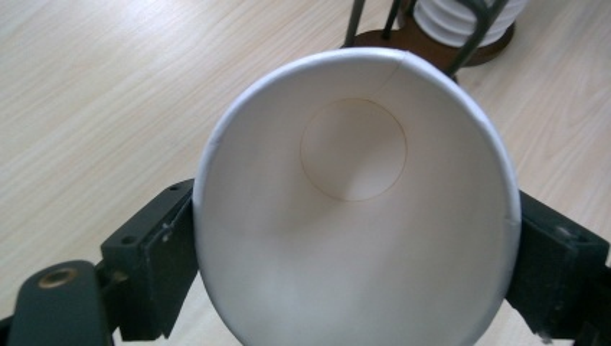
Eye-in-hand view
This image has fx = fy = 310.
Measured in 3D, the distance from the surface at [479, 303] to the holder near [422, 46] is 25 centimeters.
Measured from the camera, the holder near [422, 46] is 27 centimeters away.
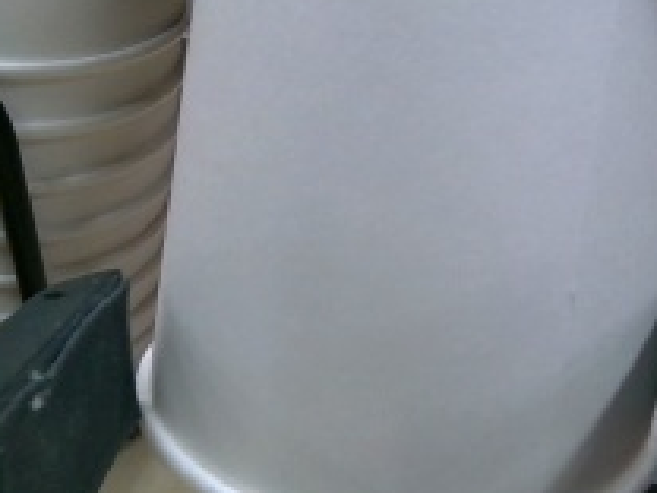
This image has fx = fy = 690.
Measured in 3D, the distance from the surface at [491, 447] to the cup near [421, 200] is 3 centimeters.
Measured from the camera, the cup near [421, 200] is 7 centimeters away.
